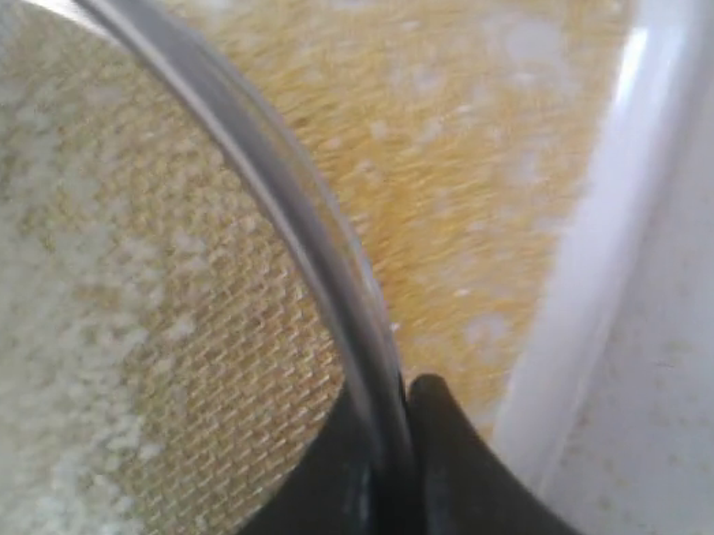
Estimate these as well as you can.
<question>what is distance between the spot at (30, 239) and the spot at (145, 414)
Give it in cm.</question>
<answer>4.3</answer>
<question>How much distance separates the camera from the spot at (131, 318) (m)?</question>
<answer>0.141</answer>
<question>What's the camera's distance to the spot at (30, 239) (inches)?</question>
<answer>5.6</answer>
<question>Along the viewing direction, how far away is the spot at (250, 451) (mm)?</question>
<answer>140</answer>
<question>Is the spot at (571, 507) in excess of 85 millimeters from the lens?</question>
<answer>Yes.</answer>
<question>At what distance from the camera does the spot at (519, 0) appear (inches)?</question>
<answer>6.3</answer>
